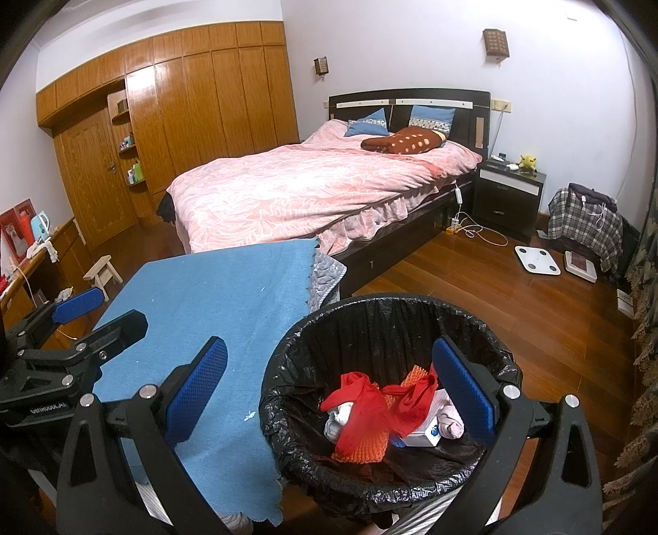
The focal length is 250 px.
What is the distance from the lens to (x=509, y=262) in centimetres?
123.3

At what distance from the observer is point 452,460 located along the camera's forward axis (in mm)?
230

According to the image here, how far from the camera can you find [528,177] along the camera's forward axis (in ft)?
3.80

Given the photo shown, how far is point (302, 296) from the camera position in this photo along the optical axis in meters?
0.49

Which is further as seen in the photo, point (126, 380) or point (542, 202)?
point (542, 202)

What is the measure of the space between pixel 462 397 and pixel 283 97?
3.90 meters

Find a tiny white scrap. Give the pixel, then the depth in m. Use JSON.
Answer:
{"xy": [248, 417], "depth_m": 0.275}

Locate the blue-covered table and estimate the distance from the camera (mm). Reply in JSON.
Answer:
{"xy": [230, 296], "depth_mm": 495}

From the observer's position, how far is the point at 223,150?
9.256ft

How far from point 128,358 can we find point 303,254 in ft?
1.54

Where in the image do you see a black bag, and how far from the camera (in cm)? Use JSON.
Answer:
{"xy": [387, 321], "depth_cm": 41.7}

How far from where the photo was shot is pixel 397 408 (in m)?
0.35

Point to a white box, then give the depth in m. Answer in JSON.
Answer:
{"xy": [428, 430], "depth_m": 0.271}

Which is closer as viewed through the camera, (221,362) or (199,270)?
(221,362)

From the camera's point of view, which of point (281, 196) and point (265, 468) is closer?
point (265, 468)

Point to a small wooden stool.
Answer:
[103,270]

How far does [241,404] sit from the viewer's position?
294 mm

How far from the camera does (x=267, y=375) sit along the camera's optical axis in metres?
0.30

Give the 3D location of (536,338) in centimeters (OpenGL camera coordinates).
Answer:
(89.5, -29.6, -79.7)

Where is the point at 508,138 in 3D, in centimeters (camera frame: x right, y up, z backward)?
(135.8, 100.5, -137.0)

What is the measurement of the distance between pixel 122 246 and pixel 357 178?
2.87 metres

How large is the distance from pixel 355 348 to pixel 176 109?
331.1cm
